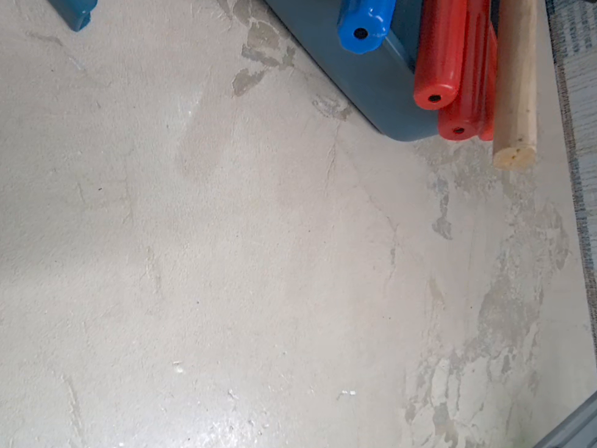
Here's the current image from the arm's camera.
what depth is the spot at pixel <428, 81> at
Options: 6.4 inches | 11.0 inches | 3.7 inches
11.0 inches

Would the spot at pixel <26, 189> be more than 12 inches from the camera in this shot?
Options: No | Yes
No

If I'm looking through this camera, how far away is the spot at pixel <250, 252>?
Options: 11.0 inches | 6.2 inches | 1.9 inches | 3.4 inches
11.0 inches

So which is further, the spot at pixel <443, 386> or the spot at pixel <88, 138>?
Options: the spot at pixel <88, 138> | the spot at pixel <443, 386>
the spot at pixel <443, 386>

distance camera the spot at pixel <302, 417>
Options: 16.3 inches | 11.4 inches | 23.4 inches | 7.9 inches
11.4 inches

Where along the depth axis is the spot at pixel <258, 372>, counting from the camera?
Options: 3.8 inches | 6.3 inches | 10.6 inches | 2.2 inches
10.6 inches

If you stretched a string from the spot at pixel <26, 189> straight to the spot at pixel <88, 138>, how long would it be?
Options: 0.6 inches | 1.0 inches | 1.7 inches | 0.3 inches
1.7 inches

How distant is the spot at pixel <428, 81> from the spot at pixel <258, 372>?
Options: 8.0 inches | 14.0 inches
8.0 inches

